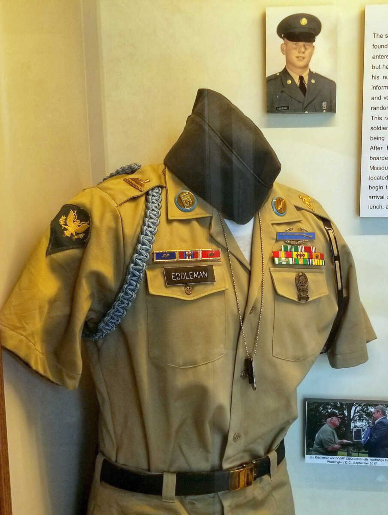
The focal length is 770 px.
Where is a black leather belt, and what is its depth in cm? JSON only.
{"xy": [191, 478], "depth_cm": 122.4}
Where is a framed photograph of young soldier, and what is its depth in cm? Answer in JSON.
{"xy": [301, 59], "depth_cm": 121.8}
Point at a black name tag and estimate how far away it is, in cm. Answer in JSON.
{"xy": [189, 275], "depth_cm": 119.2}
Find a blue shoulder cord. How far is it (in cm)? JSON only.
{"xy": [135, 261], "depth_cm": 117.0}
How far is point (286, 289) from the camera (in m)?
1.246
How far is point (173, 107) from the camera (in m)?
1.229
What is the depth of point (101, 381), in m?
1.237
